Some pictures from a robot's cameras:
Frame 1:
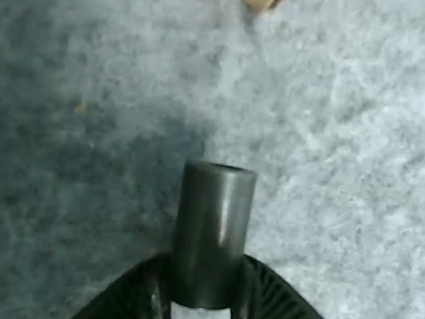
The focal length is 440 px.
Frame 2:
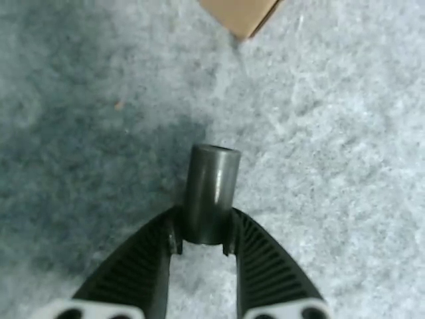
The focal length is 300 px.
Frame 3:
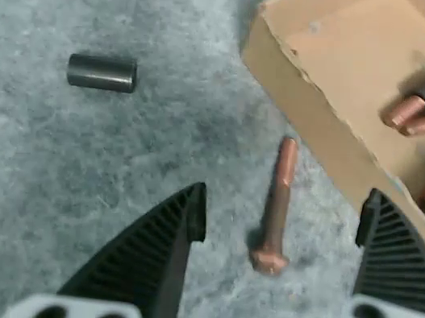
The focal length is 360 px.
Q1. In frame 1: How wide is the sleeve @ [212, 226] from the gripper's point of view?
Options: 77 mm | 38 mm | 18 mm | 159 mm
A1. 18 mm

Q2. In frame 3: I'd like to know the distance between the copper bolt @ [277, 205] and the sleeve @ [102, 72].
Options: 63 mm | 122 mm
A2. 122 mm

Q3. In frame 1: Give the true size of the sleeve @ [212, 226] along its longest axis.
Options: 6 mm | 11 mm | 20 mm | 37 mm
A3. 37 mm

